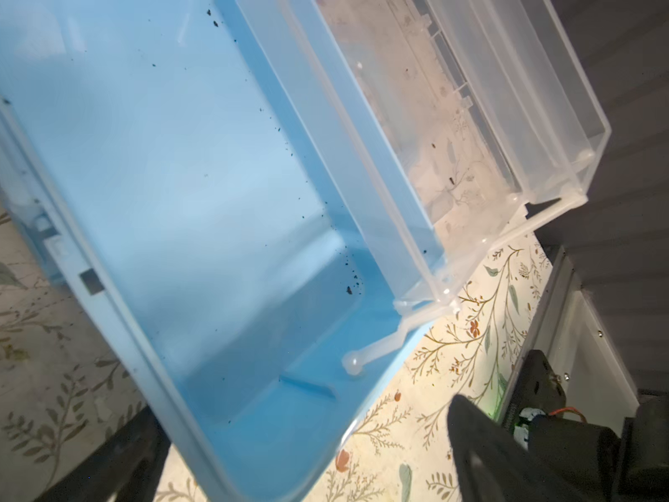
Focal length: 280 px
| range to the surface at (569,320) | 43.6 centimetres |
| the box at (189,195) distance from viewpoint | 16.1 centimetres |
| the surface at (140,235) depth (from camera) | 14.2 centimetres |
